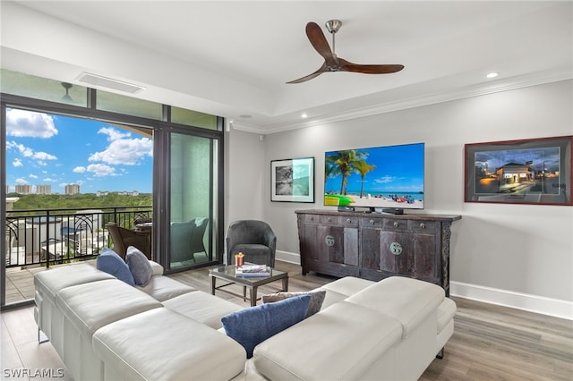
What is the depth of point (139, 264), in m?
2.721
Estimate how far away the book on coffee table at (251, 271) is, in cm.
312.3
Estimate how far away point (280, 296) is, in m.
1.605
